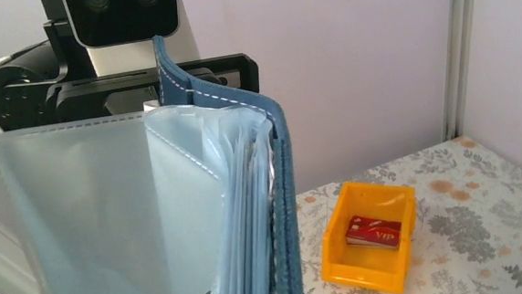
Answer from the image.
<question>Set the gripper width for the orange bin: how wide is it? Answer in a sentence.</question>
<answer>It's about 12.3 centimeters across.</answer>
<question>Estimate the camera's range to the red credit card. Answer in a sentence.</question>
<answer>I'd say 67.1 centimeters.</answer>
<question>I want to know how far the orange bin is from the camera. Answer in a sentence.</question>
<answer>I'd say 63.0 centimeters.</answer>
